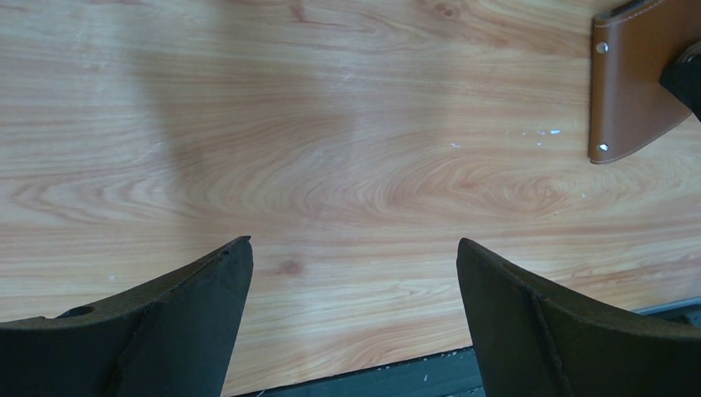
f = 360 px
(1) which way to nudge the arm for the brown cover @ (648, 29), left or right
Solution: right
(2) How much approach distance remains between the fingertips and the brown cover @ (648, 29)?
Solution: 4.9 in
